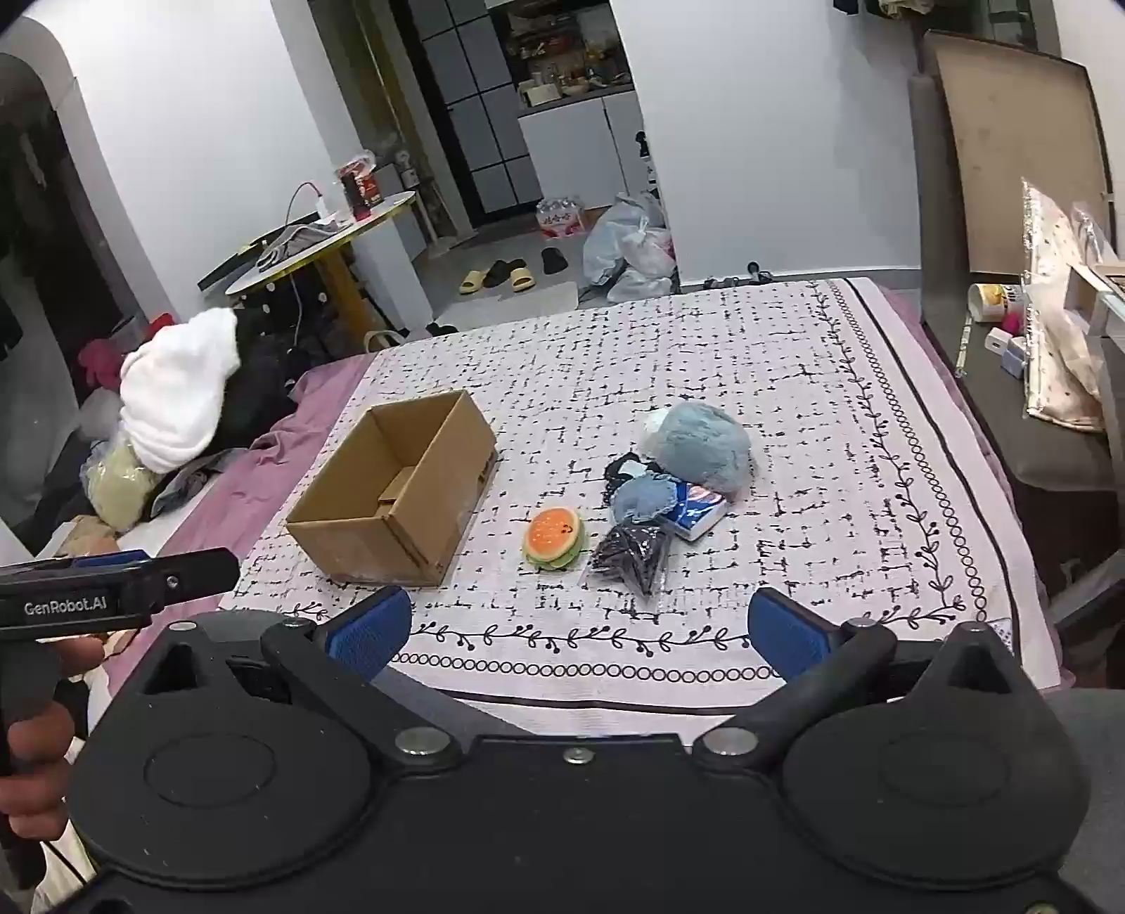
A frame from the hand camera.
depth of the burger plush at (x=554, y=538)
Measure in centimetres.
44.4 centimetres.
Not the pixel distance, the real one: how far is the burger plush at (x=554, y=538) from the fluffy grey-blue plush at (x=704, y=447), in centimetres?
15.2 centimetres.
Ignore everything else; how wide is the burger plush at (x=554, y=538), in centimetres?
5.3 centimetres.
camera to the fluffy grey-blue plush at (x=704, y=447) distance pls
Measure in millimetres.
450 millimetres.
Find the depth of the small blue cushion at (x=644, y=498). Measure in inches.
17.9 inches.
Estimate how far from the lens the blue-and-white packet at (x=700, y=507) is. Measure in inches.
17.6 inches.
